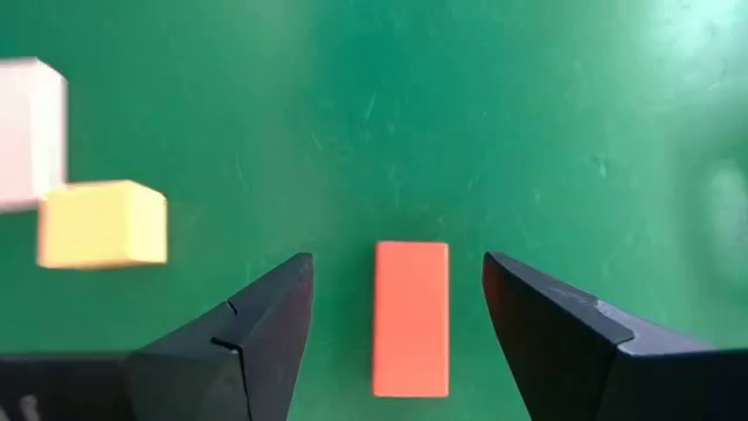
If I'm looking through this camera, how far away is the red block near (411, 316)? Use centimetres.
15.0 cm

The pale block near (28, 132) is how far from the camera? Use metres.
0.154 m

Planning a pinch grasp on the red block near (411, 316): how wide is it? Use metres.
0.030 m

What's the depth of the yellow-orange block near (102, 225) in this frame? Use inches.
5.4 in

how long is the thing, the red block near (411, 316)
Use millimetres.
59 mm

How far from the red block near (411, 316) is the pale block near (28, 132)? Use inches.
6.8 in

